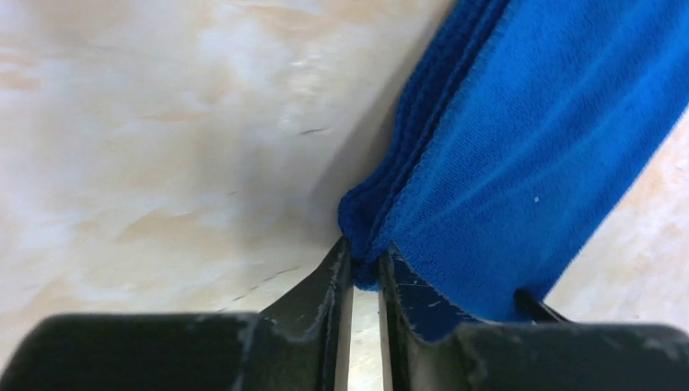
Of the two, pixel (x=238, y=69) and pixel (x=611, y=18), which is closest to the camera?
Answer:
Pixel (x=238, y=69)
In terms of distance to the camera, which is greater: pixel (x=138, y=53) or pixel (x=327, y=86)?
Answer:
Pixel (x=327, y=86)
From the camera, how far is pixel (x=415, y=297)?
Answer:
3 inches
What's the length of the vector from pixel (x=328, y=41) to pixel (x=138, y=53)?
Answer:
2 inches
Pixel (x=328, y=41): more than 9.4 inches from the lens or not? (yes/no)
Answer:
No
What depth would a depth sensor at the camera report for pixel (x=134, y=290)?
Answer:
5 inches
